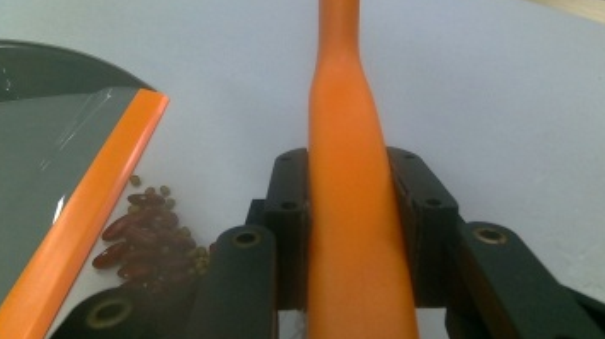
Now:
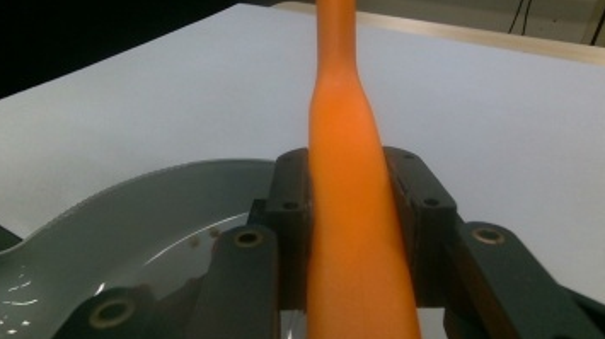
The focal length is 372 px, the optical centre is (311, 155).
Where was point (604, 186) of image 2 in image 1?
[424, 94]
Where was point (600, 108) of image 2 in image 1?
[459, 25]
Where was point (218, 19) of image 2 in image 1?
out of view
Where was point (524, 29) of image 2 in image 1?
out of view
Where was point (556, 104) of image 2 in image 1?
[420, 19]
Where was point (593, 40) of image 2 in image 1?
out of view
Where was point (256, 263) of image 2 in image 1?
on the gripper
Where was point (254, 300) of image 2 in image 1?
on the gripper
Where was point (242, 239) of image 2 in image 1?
on the gripper
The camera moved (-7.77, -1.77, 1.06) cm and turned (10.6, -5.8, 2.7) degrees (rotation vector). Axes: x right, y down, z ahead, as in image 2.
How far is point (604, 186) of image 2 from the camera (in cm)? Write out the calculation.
Match in image 1: (424, 94)
Lens distortion: small
Without the rotation = (424, 94) rotated by (-10.6, 5.8, -2.7) degrees = (463, 156)
Parallax in x = 463 - 604 = -141 px
Pixels from centre = 463 - 311 = 152 px
Depth = (focal length × move right - pixels from centre × move ahead) / parallax = (372 × (-7.77) - 152 × 1.06) / (-141) = (-2890.44 - 161.12) / (-141) = -3051.56 / (-141) = 21.6 cm
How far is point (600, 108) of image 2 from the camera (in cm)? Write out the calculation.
Match in image 1: (459, 25)
Lens distortion: small
Without the rotation = (459, 25) rotated by (-10.6, 5.8, -2.7) degrees = (491, 87)
Parallax in x = 491 - 600 = -109 px
Pixels from centre = 491 - 311 = 180 px
Depth = (focal length × move right - pixels from centre × move ahead) / parallax = (372 × (-7.77) - 180 × 1.06) / (-109) = (-2890.44 - 190.8) / (-109) = -3081.24 / (-109) = 28.3 cm
